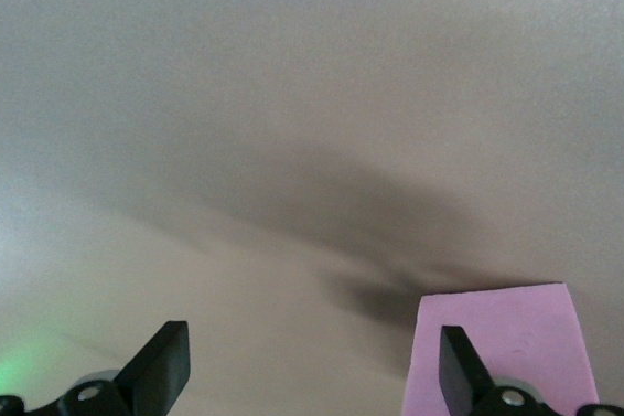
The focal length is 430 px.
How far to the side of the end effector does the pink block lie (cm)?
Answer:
right: 7.6
